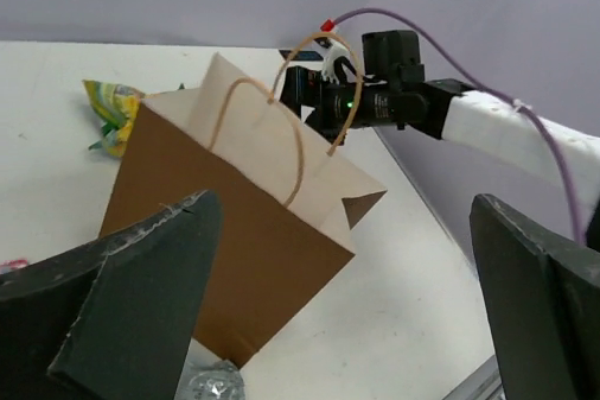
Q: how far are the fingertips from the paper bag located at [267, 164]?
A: Around 24.6 centimeters.
